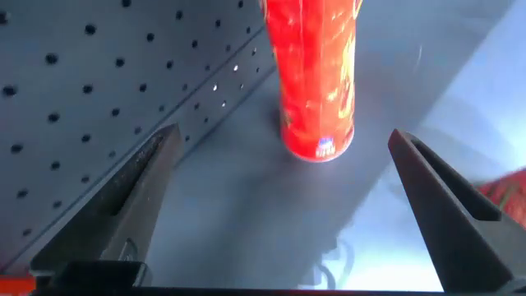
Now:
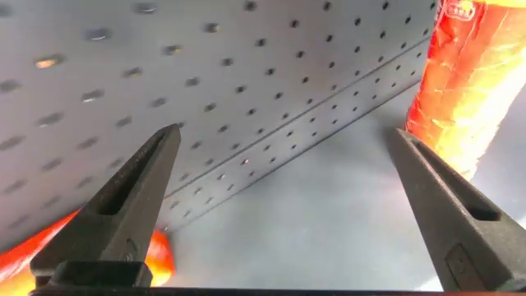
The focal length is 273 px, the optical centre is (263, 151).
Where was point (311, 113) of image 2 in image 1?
[192, 99]
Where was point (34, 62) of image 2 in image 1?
out of view
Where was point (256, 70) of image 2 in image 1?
[97, 63]
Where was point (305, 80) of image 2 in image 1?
[169, 64]
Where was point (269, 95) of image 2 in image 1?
[130, 89]
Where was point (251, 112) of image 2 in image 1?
[114, 112]
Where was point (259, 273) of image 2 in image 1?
[176, 281]
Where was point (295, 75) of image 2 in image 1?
[154, 61]
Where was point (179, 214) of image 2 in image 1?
hidden
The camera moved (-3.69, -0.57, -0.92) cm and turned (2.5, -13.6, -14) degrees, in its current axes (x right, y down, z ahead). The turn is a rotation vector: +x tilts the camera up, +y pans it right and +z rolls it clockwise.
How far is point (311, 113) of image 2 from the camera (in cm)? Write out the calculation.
Same point in image 1: (192, 99)
Lens distortion: small
Corrected for the turn = (192, 99) rotated by (-2.5, 13.6, 14) degrees = (271, 105)
Shift in x = 271 - 311 = -40 px
Pixels from centre = 271 - 263 = 8 px
Depth = (focal length · move right - pixels from centre · move ahead) / shift = (273 · (-3.69) - 8 · (-0.92)) / (-40) = (-1007.37 - (-7.36)) / (-40) = -1000.01 / (-40) = 25.0 cm
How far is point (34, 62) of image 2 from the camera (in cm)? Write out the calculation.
Same point in image 1: out of view, so can't triangulate
Estimated depth ≈ 11.6 cm
